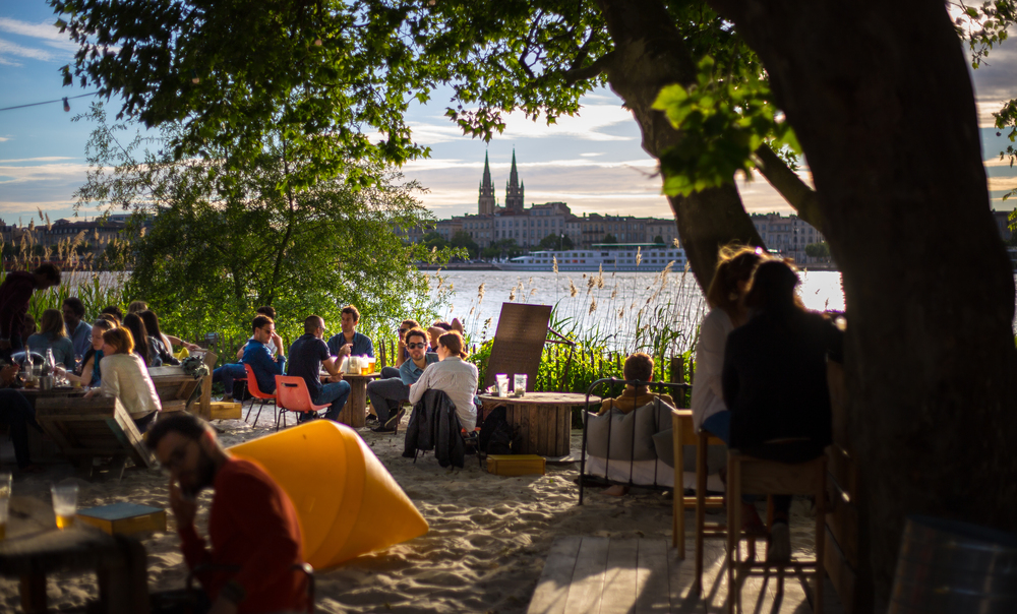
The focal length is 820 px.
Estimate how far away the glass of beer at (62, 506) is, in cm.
333.3
